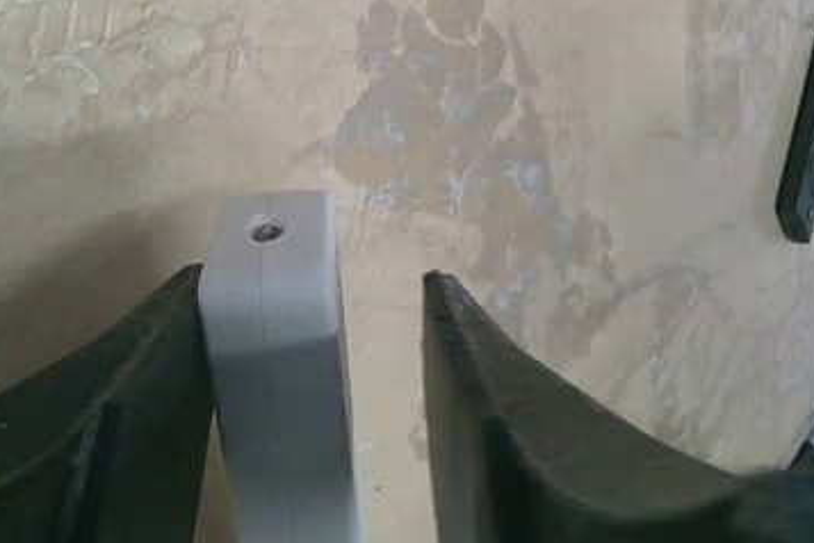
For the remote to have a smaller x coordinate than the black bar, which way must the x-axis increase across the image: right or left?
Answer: right
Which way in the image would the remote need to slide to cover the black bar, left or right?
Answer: right
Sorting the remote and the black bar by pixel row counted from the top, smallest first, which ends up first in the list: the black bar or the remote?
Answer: the black bar
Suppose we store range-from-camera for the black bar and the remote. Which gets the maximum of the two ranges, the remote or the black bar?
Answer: the black bar
